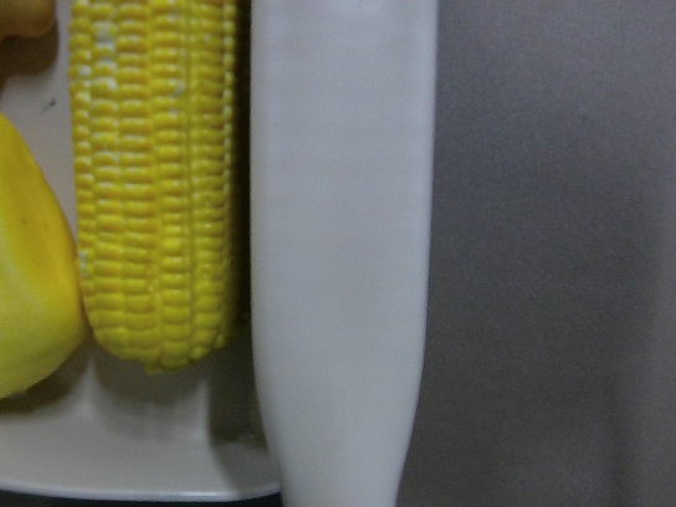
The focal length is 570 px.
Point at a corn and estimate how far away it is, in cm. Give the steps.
Location: (152, 68)
Edges: (76, 186), (236, 184)
Size in the image = sqrt((236 - 76)**2 + (186 - 184)**2) = 160 px
Physical size ~ 4.2 cm
Depth = focal length * physical size / size in the image = 570 * 4.2 / 160 = 15.0 cm
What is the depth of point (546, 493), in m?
0.19
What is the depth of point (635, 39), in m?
0.18
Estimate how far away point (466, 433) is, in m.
0.20
